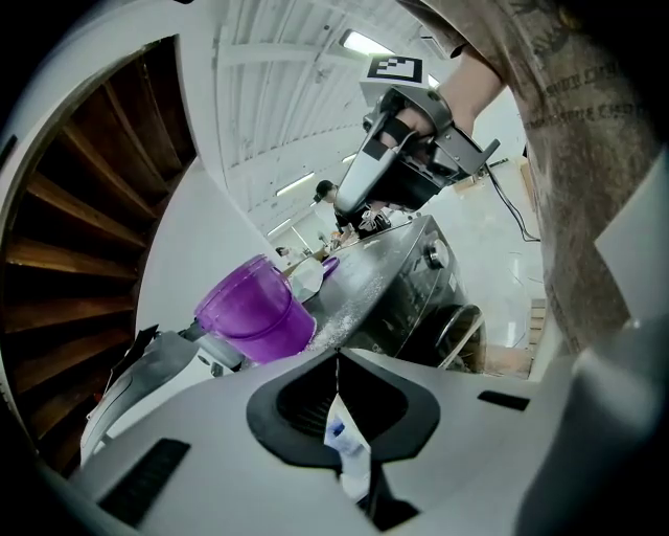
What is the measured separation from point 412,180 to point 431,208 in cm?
281.3

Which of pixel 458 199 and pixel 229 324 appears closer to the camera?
pixel 229 324

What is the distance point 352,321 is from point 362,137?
515.3 cm

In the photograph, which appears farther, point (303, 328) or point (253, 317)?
point (303, 328)

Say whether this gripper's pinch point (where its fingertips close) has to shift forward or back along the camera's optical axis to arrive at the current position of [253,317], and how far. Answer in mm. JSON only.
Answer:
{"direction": "forward", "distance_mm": 97}

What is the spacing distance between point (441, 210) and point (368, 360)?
9.724ft

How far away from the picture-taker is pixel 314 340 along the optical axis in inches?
9.53

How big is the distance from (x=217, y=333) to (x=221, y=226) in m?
1.505

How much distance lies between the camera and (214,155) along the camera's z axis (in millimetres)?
1201

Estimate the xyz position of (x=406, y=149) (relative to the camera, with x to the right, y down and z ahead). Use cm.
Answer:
(6.9, -11.6, 12.1)

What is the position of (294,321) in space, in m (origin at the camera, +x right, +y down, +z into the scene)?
(-0.065, 0.084, 0.247)

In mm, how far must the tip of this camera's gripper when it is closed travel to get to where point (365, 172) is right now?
149

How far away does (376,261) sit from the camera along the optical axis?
34.5cm

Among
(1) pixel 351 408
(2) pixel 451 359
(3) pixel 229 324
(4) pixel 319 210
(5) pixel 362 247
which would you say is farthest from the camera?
(4) pixel 319 210

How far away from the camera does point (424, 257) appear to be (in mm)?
290

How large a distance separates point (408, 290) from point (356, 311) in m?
0.098

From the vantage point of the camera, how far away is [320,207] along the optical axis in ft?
18.382

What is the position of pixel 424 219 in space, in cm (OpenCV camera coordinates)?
(22.1, -12.5, 34.3)

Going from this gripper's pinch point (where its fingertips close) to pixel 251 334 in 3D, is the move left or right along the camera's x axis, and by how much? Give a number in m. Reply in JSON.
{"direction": "left", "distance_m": 0.127}

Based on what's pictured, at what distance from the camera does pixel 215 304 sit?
18.4 centimetres

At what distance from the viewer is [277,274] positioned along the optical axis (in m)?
0.270

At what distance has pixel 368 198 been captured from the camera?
154 millimetres

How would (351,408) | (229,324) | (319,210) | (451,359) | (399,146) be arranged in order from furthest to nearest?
(319,210)
(451,359)
(229,324)
(399,146)
(351,408)

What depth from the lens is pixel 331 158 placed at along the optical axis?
12.470 ft

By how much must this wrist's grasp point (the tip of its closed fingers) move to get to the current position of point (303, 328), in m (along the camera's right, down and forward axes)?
(-0.059, 0.044, 0.146)

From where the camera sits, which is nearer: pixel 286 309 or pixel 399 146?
pixel 399 146

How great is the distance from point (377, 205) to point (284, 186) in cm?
364.8
